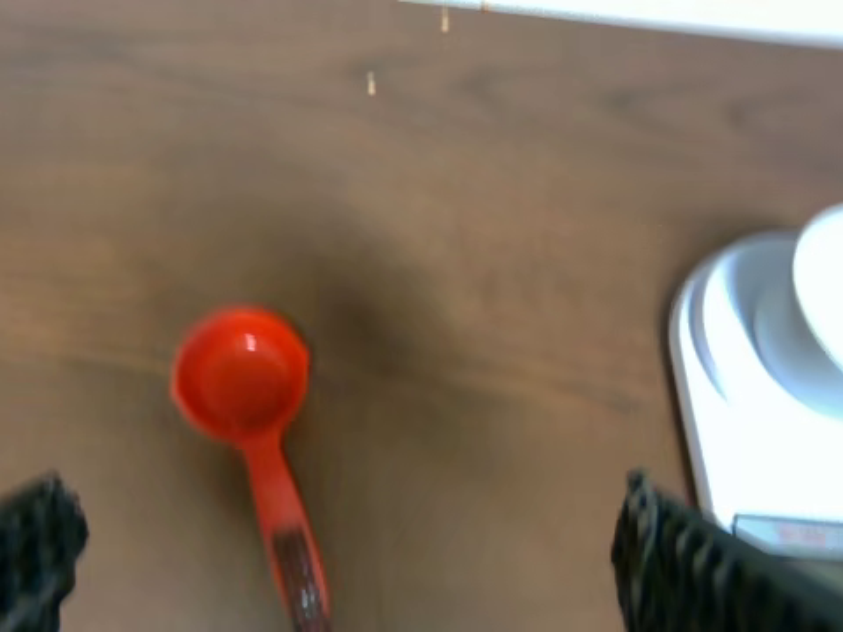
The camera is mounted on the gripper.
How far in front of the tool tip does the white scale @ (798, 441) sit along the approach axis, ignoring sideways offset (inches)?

6.1 inches in the pointing direction.

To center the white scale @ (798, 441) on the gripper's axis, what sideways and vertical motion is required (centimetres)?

It's 22.1 centimetres to the right and 10.6 centimetres down in the gripper's frame.

